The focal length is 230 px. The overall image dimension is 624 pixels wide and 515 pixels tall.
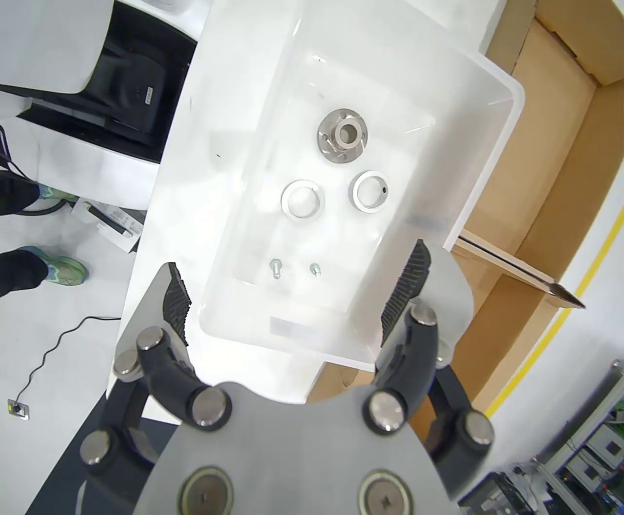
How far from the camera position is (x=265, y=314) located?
10.44 inches

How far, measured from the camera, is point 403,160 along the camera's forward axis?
281 mm

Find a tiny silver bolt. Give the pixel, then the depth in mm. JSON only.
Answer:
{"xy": [275, 267], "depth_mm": 296}

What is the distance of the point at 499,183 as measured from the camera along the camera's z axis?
0.997 feet

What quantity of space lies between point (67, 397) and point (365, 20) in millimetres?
1789

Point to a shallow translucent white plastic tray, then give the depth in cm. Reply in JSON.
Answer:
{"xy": [485, 161], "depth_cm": 19.8}

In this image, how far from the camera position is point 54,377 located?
3.491 ft

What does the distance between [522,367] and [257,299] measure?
2077mm

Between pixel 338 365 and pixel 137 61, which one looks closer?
pixel 338 365

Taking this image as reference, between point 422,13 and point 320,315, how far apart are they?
0.307 m

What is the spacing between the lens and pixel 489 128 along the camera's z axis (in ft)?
0.667

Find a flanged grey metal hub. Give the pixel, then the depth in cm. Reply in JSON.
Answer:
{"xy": [342, 135], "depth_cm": 24.7}

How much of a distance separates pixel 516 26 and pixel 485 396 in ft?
1.575

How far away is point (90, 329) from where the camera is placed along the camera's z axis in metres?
1.018

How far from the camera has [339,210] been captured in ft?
0.948

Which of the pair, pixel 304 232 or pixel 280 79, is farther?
pixel 304 232

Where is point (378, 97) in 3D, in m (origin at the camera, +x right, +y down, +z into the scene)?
(0.086, -0.170, 0.256)

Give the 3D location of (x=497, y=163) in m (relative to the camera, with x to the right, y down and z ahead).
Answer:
(0.261, -0.114, 0.295)

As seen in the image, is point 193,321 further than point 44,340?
No

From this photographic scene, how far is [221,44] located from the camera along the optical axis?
8.78 inches

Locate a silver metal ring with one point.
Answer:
(302,199)
